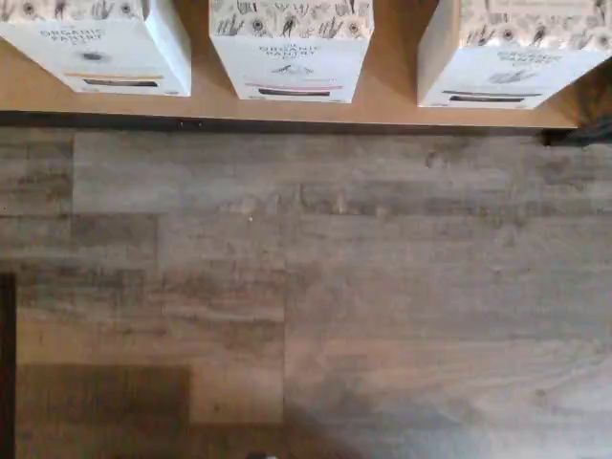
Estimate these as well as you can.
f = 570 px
Check which of the point at (x=298, y=36) and the point at (x=71, y=289) is farther from the camera. Reply in plain English.
Given the point at (x=298, y=36) and the point at (x=71, y=289), the farther one from the lens is the point at (x=71, y=289).
The point at (x=535, y=54): less than 330mm from camera?
no
How far from the camera would you say the point at (x=94, y=295) is? [millimeters] Reply in plain English.
The distance from the camera to the point at (x=94, y=295) comes out to 668mm.
